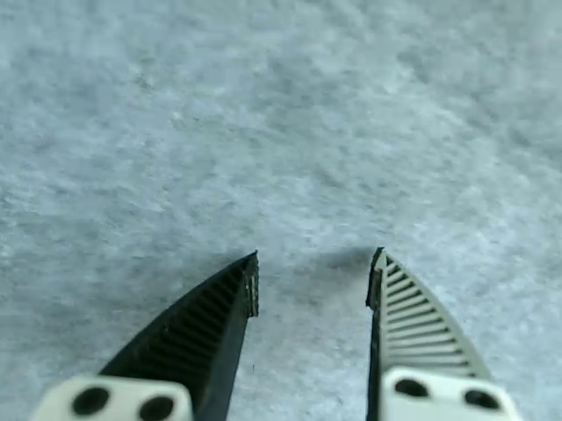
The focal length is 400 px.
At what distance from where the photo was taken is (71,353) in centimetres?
14.8

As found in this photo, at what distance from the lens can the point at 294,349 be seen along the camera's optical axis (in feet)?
0.48

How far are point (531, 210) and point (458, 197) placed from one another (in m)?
0.02

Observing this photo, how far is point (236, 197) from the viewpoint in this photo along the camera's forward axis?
11.5 cm

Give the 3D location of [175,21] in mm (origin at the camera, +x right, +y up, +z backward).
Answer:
(-25, 44, -93)

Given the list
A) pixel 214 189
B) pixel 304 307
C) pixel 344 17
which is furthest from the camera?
pixel 304 307

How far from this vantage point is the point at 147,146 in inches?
4.23

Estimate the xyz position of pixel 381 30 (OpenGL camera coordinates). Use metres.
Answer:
(0.024, 0.043, -0.094)

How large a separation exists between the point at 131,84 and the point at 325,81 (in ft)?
0.16

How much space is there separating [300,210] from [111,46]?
0.07 metres

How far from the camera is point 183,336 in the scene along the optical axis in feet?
0.30

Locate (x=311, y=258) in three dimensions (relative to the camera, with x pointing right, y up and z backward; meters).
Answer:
(0.010, -0.015, -0.127)

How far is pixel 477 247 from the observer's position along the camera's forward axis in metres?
0.12

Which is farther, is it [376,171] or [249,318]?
[249,318]

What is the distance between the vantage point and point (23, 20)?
0.302ft

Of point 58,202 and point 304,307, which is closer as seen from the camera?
point 58,202

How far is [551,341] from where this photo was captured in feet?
0.48

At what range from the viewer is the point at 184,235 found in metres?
0.12

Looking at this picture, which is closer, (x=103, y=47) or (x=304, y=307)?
(x=103, y=47)

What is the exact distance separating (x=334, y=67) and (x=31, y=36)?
0.239 ft

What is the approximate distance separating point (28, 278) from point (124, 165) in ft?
0.18

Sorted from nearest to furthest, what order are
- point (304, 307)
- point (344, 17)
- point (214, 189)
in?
point (344, 17) → point (214, 189) → point (304, 307)

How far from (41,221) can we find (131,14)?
67 mm
